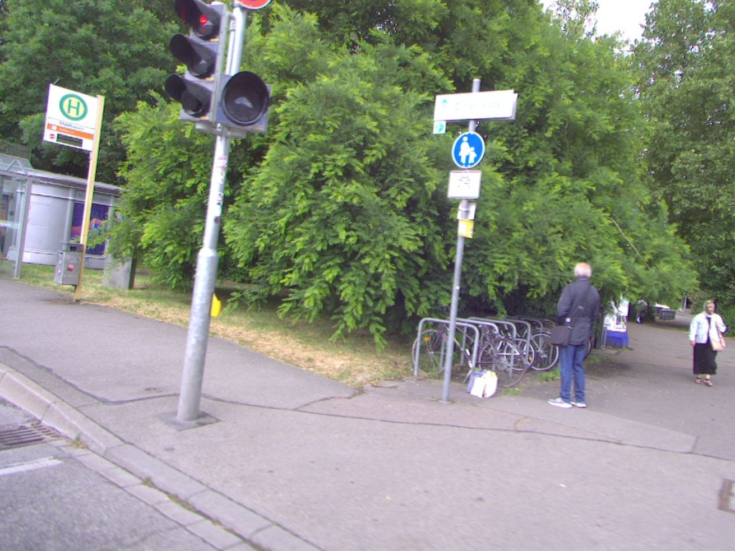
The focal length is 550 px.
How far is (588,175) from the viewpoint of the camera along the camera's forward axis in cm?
1236

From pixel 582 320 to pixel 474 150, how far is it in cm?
245

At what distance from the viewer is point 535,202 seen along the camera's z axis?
909 cm

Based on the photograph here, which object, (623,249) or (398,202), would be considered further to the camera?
(623,249)

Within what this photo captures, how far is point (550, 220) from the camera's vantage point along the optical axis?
8.77m

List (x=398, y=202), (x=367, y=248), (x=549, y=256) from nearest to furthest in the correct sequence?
1. (x=367, y=248)
2. (x=398, y=202)
3. (x=549, y=256)

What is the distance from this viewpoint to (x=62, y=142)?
33.1 ft

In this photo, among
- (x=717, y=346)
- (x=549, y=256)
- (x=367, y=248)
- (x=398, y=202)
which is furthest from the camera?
(x=717, y=346)

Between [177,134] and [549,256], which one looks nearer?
[549,256]

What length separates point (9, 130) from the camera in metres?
31.8

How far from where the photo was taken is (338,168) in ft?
25.5

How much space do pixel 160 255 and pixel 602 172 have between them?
870 centimetres

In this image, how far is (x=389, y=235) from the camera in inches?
295

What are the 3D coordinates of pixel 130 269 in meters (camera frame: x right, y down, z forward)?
(-5.87, -0.14, 14.60)

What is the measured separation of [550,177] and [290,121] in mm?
5341

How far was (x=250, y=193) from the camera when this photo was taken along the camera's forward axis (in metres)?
10.0

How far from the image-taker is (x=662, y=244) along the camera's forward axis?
926cm

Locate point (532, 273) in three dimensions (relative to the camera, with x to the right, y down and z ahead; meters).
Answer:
(2.65, -0.03, 8.63)

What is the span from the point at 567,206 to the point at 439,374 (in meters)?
3.75

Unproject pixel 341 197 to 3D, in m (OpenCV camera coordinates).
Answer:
(-0.33, -1.00, 7.50)

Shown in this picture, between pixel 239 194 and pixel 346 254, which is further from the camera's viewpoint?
pixel 239 194

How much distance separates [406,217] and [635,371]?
20.4ft

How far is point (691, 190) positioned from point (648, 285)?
20552 millimetres
